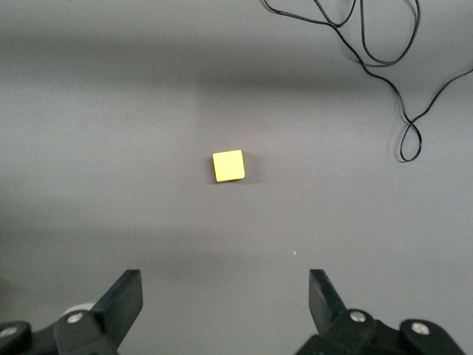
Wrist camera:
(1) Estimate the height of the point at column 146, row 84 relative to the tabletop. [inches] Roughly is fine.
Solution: 0 in
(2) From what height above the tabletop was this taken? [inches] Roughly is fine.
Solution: 22 in
